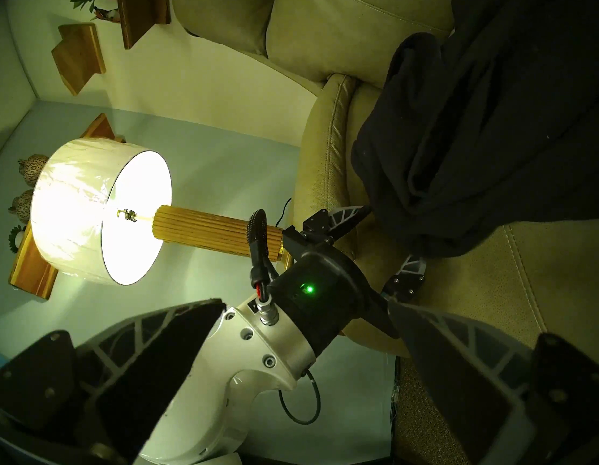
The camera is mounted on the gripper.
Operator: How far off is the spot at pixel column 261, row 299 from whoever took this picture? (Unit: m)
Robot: I'd say 0.160 meters.
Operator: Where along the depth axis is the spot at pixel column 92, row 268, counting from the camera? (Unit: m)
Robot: That's 0.672 meters.
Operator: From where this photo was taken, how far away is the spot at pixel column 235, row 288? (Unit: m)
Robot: Maybe 1.163 meters.
